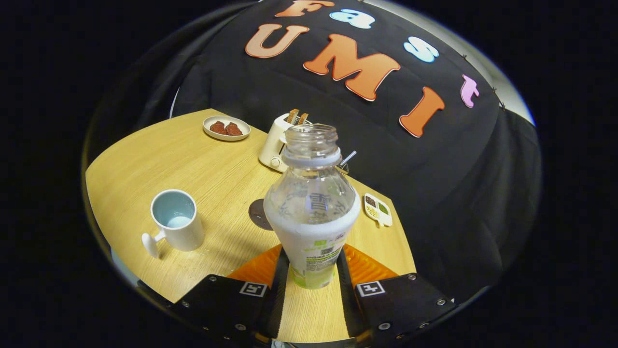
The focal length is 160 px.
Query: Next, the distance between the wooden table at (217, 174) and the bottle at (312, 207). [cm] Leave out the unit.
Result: 39.6
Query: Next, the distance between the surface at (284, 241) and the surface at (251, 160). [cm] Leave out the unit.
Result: 46.7
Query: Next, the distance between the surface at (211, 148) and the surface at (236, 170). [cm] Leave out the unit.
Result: 14.2
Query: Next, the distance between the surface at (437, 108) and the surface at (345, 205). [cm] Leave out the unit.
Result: 80.9
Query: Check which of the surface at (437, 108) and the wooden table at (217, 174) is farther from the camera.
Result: surface at (437, 108)
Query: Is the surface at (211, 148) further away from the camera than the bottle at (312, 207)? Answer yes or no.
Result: yes
